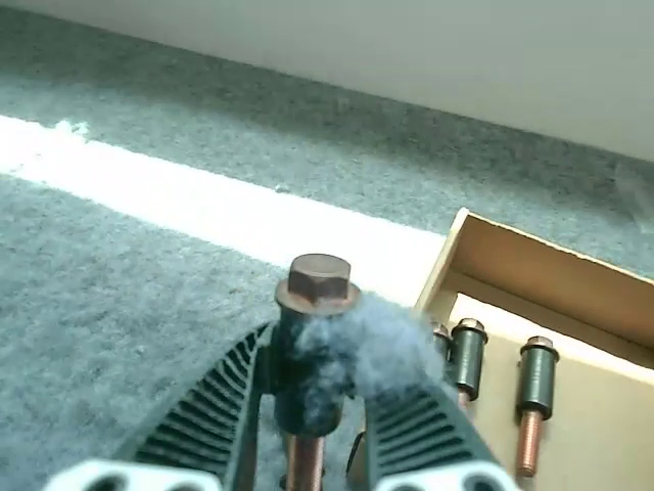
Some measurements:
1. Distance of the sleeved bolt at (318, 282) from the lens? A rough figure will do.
10 cm
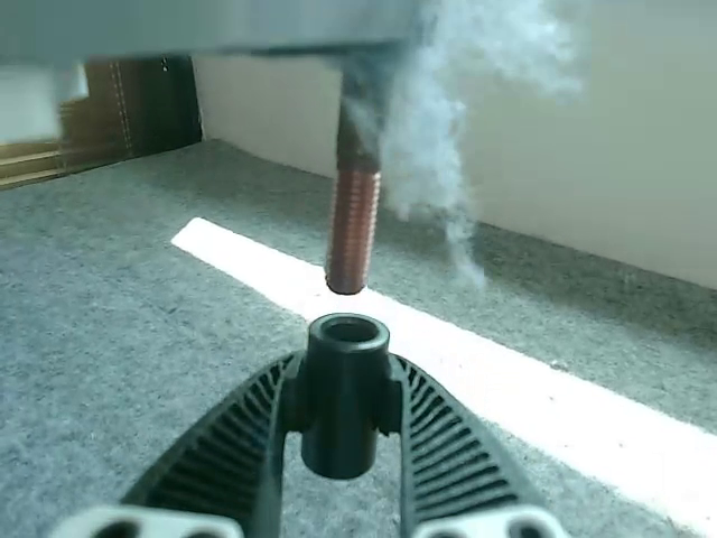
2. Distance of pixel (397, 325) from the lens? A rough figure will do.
37 cm
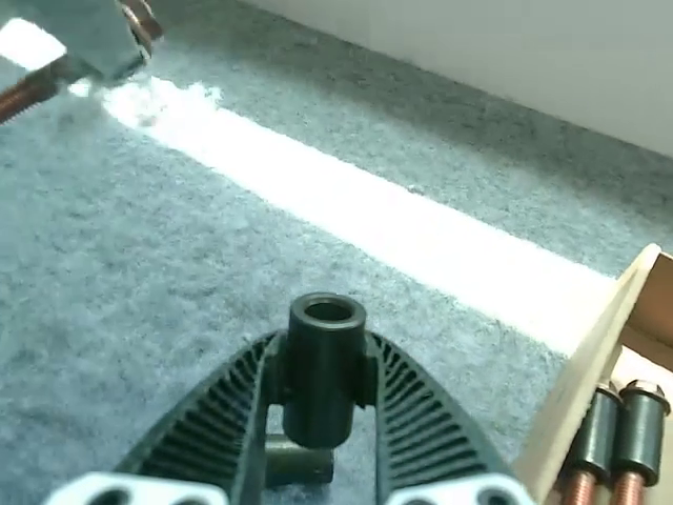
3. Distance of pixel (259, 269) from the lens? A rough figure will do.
25 cm
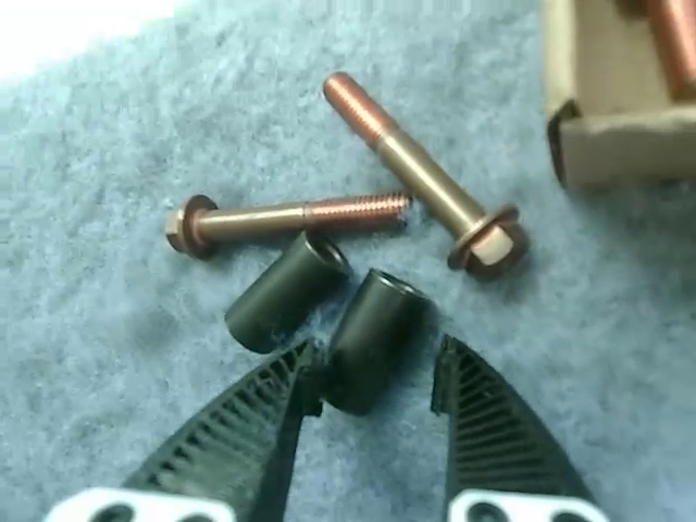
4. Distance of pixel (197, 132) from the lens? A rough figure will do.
17 cm
